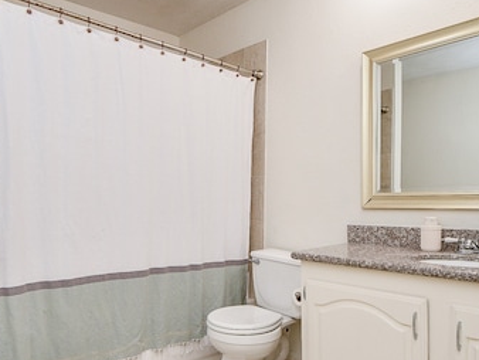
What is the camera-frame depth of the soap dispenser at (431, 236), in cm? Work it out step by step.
Edge pixels: (431, 216), (431, 252)
Physical span across the line of sight ~ 15.7 cm
Apparent span = 252 - 216 = 36 px
Focal length ~ 400 px
Distance from the camera = focal length * physical span / apparent span = 400 * 15.7 / 36 = 174.4 cm
